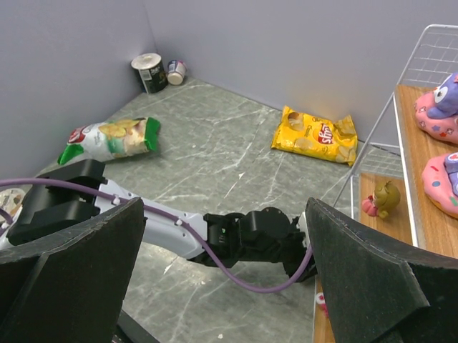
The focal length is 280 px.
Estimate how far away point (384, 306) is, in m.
0.071
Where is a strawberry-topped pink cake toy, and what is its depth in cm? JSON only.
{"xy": [439, 175], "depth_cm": 22.0}
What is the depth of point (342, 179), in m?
0.745
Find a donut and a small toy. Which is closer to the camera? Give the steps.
Donut: at (441, 128), depth ≈ 25.4 cm
Small toy: at (385, 198), depth ≈ 37.1 cm
Compare the depths: 25.4 < 37.1
Closer to the camera: donut
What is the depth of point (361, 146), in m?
0.816
